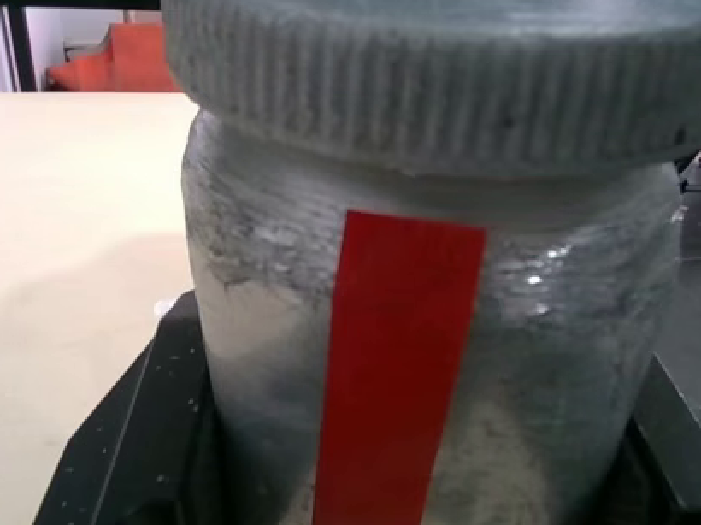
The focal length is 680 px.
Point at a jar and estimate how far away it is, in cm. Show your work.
Position in the image: (436, 409)
Edge pixels: (197, 295), (669, 295)
Apparent size = 669 - 197 = 472 px
Real size ≈ 4.3 cm
Distance from the camera = focal length · real size / apparent size = 680 · 4.3 / 472 = 6.2 cm
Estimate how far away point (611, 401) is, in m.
0.059
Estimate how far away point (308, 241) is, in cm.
5.5
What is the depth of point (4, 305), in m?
0.315
